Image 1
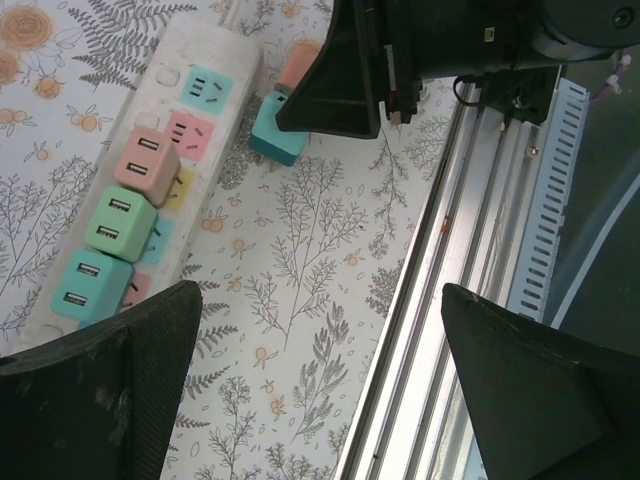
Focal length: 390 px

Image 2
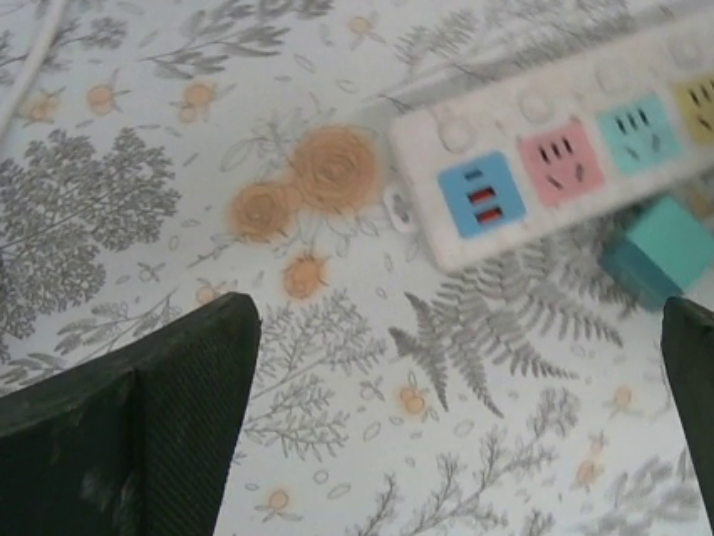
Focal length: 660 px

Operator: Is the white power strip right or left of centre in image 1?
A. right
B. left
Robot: B
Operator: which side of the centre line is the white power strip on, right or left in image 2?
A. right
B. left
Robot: A
